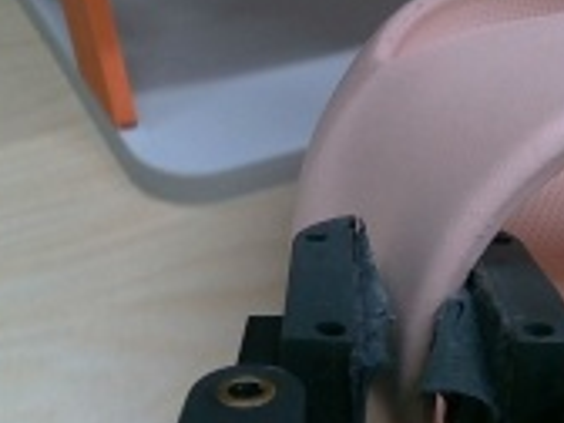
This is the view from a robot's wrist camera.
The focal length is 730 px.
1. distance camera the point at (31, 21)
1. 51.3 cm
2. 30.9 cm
2
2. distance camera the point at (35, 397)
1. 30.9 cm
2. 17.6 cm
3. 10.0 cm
2
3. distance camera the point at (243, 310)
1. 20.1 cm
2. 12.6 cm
1
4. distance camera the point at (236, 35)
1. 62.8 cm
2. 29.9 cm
2
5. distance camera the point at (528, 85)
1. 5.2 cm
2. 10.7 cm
2
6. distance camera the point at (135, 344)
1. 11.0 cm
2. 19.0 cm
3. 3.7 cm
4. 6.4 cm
2
